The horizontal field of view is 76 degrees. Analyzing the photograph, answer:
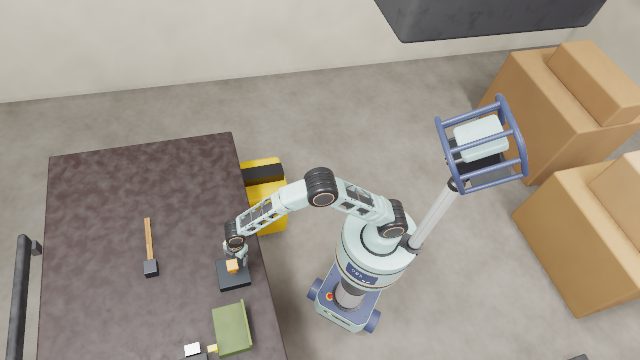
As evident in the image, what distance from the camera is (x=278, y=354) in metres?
1.588

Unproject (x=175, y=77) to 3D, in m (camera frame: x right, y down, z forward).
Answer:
(-1.251, -0.887, 3.527)

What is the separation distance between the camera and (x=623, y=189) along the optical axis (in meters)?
2.470

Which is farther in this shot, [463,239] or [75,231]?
[463,239]

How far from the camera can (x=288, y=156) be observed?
129.65 inches

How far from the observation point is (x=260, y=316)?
1662 millimetres

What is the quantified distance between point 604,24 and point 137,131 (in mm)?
4706

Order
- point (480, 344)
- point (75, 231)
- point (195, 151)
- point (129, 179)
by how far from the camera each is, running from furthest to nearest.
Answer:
1. point (480, 344)
2. point (195, 151)
3. point (129, 179)
4. point (75, 231)

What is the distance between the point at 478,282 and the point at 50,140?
10.914 feet

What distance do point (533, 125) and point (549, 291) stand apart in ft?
4.166

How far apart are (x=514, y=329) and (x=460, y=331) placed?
15.03 inches

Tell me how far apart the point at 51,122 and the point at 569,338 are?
4.081 meters

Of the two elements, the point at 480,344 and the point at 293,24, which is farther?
the point at 293,24

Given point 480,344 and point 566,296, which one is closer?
point 480,344

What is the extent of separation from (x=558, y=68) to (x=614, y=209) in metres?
1.210

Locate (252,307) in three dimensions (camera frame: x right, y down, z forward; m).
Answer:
(-0.278, 0.525, 1.679)

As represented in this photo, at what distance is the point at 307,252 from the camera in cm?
283.3

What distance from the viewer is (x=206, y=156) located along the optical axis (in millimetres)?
2084

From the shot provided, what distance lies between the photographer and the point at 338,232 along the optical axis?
2954 millimetres

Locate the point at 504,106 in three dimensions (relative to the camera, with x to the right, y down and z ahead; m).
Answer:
(0.511, -0.203, 1.128)

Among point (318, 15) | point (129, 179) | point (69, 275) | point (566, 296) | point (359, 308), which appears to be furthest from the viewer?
point (318, 15)

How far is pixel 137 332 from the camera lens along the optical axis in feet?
5.146

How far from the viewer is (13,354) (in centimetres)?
136.4
